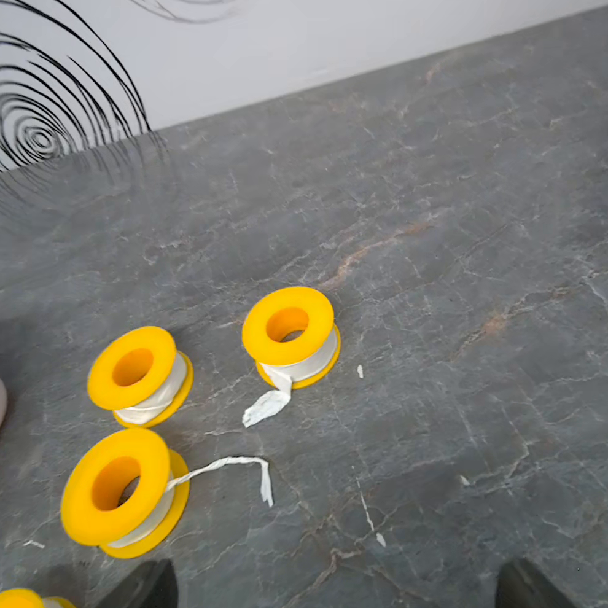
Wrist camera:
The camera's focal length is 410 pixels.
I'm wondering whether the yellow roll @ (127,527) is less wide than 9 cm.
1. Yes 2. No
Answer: 1.
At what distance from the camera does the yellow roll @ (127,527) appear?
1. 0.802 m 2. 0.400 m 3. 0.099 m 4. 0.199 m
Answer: 4.
